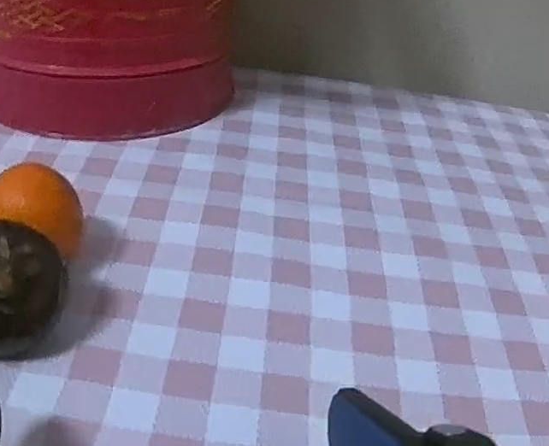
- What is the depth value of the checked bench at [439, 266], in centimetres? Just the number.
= 25.8
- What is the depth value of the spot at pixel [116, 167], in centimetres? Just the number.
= 28.8
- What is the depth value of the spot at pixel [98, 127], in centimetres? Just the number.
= 30.3
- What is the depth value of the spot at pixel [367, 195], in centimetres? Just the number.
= 29.6
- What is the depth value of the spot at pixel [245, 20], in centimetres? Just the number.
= 42.0
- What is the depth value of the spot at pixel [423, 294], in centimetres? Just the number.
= 24.1
